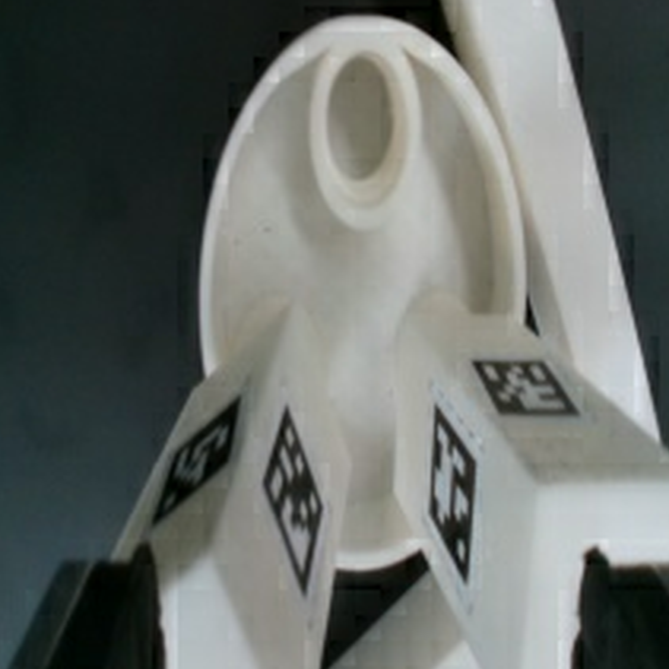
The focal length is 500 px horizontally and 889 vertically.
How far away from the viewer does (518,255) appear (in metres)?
0.158

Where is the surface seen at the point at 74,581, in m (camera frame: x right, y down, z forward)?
(-0.038, 0.021, 0.075)

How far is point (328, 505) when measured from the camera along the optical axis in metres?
0.143

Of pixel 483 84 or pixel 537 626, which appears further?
pixel 483 84

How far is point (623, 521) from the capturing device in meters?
0.105

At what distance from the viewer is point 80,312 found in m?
0.180

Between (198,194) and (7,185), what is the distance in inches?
2.48

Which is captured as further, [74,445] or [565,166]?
[74,445]

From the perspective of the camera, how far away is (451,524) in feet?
0.448

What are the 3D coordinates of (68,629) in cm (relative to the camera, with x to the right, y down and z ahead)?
(-3.6, 2.3, 6.8)

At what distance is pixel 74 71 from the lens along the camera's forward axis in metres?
0.164

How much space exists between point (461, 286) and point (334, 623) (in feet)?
0.309

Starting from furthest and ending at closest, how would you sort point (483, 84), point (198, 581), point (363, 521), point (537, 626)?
point (363, 521)
point (483, 84)
point (537, 626)
point (198, 581)

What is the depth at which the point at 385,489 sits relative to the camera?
7.42 inches

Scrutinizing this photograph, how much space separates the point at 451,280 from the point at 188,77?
0.100m

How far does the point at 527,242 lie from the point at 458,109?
3.4 cm

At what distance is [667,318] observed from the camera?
0.639 feet

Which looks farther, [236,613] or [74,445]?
[74,445]

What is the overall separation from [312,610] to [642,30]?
0.516 feet

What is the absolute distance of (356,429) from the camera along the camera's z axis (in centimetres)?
18.7

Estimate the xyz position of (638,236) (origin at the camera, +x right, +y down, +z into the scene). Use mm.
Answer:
(114, -21, 188)

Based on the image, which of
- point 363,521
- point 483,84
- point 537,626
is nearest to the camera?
point 537,626

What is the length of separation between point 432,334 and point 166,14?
0.103 meters
